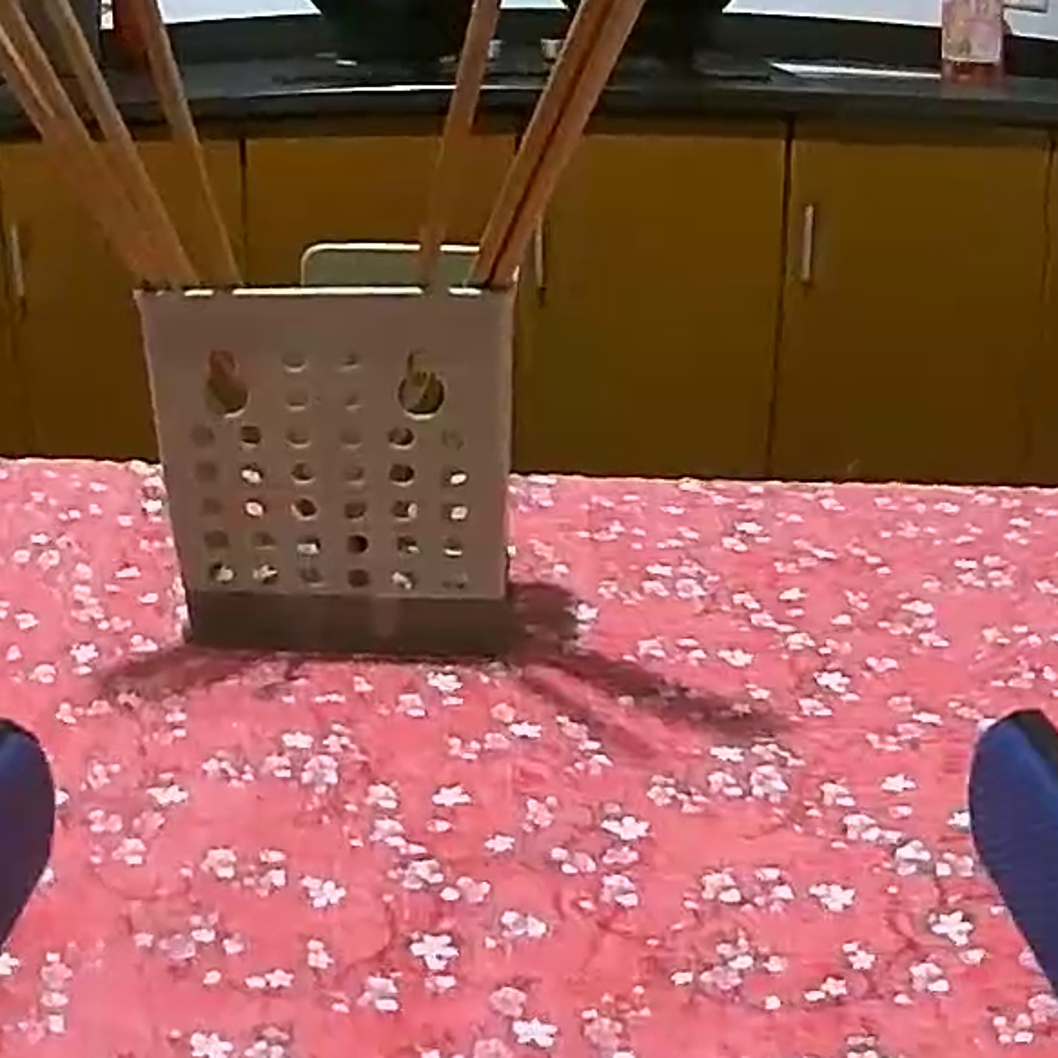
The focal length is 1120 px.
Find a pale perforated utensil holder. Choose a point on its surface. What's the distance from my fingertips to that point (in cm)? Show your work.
Where the fingertips would meet: pixel (523, 728), depth ≈ 12.9 cm
Pale perforated utensil holder: pixel (333, 429), depth ≈ 39.0 cm
Forward = object depth - fingertip depth = 39.0 - 12.9 = 26.1 cm
Right of the fingertips ≈ -6.5 cm
Down from the fingertips ≈ -3.4 cm
Distance = √(forward² + right² + down²) = √(26.1² + (-6.5)² + (-3.4)²) = 27.1 cm
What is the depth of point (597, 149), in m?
1.506
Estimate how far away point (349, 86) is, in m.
1.488
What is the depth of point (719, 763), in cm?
35.8
